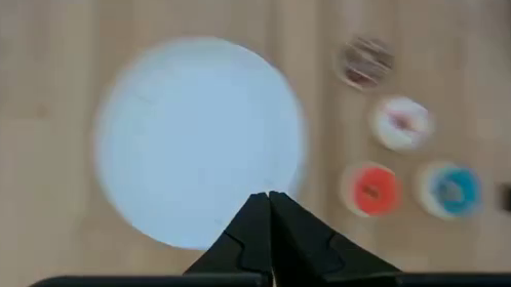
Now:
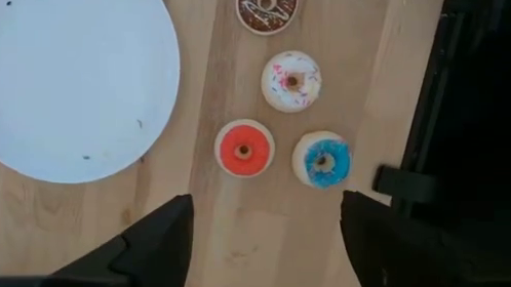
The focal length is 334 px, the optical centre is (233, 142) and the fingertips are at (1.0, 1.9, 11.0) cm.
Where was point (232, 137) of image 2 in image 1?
[359, 182]
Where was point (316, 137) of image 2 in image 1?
[434, 168]
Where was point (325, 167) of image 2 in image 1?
[455, 195]
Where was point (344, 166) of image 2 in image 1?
[474, 193]
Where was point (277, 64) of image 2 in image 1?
[386, 109]
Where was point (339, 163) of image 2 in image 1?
[467, 191]
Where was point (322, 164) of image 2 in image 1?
[449, 192]
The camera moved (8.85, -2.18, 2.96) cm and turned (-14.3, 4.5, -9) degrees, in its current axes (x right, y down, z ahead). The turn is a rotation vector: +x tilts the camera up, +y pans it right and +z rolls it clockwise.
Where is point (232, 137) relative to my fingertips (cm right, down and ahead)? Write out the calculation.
Match in image 1: (359, 182)
Lens distortion: small
Corrected for the turn = (359, 182) rotated by (14.3, -4.5, 9) degrees = (328, 115)
Disparity in x = 328 − 232 = 96 px
Pixels from centre = 328 − 233 = 95 px
Depth = (focal length × move right − pixels from centre × move ahead) / disparity = (334 × 8.85 − 95 × 2.96) / 96 = (2955.9 − 281.2) / 96 = 2674.7 / 96 = 27.9 cm
Right of the camera = (x − centre x) × depth / focal length = (232 − 233) × 27.9 / 334 = -0.1 cm
Down from the camera = (y − centre y) × depth / focal length = (137 − 142) × 27.9 / 334 = -0.4 cm
Offset = (right, down, depth) − fingertips = (-0.1, -0.4, 27.9) − (1.0, 1.9, 11.0) = (-1.1, -2.3, 16.9) cm
Between the fingers? no
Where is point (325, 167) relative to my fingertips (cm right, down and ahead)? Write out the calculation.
Match in image 1: (455, 195)
Lens distortion: small
Corrected for the turn = (455, 195) rotated by (14.3, -4.5, 9) degrees = (411, 141)
Disparity in x = 411 − 325 = 86 px
Pixels from centre = 411 − 233 = 178 px
Depth = (focal length × move right − pixels from centre × move ahead) / disparity = (334 × 8.85 − 178 × 2.96) / 86 = (2955.9 − 526.88) / 86 = 2429.02 / 86 = 28.2 cm
Right of the camera = (x − centre x) × depth / focal length = (325 − 233) × 28.2 / 334 = 7.8 cm
Down from the camera = (y − centre y) × depth / focal length = (167 − 142) × 28.2 / 334 = 2.1 cm
Offset = (right, down, depth) − fingertips = (7.8, 2.1, 28.2) − (1.0, 1.9, 11.0) = (6.8, 0.2, 17.2) cm
Between the fingers? no
